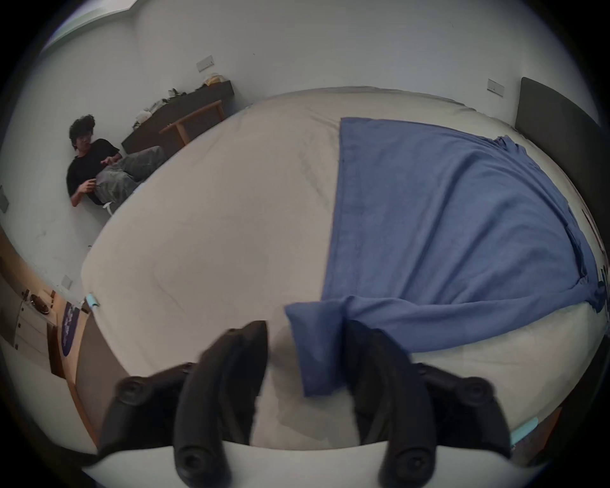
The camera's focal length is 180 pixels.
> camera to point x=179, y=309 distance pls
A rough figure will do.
14 cm
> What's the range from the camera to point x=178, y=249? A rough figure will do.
18 cm
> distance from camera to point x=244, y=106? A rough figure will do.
113 cm
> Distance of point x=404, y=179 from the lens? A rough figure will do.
19 cm
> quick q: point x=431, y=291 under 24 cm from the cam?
yes
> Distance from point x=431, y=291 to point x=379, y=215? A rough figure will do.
9 cm
